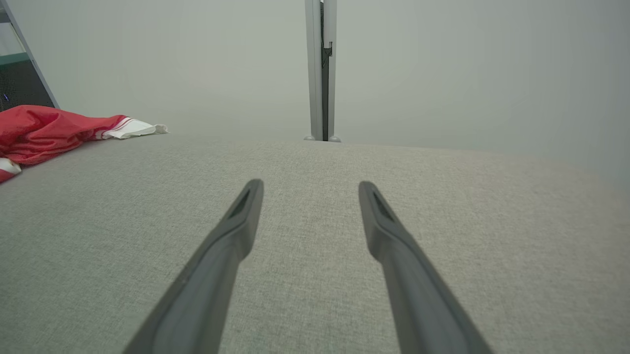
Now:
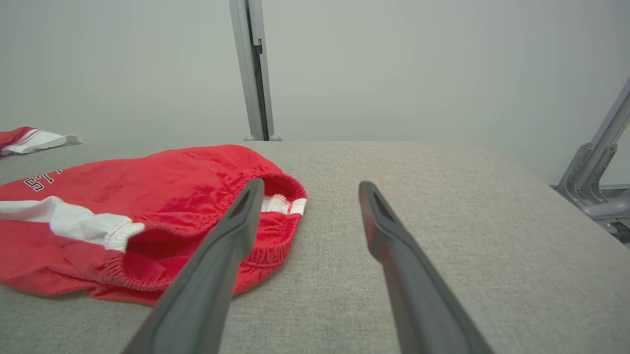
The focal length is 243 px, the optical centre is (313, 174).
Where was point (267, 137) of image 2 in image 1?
[326, 138]
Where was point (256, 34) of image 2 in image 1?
[327, 37]
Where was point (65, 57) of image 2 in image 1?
[153, 55]
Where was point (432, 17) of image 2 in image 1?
[517, 21]
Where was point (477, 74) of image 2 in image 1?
[564, 84]
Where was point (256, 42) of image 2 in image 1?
[326, 45]
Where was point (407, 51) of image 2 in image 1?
[485, 57]
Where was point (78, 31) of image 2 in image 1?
[167, 31]
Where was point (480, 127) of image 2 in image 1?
[561, 142]
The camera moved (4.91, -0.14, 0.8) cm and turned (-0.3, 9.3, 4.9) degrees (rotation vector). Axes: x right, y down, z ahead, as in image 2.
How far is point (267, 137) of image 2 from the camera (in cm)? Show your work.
Match in image 1: (326, 138)
Lens distortion: small
Corrected for the turn = (326, 138) rotated by (0.3, -9.3, -4.9) degrees = (283, 137)
Disparity in x = 283 - 267 = 16 px
Pixels from centre = 283 - 313 = -30 px
Depth = (focal length · move right - pixels from centre · move ahead) / disparity = (243 · 4.91 - (-30) · 0.8) / 16 = (1193.13 - (-24)) / 16 = 1217.13 / 16 = 76.1 cm
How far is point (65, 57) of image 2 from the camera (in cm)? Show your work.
Match in image 1: (153, 55)
Lens distortion: too large to triangulate
Depth ≈ 61.3 cm
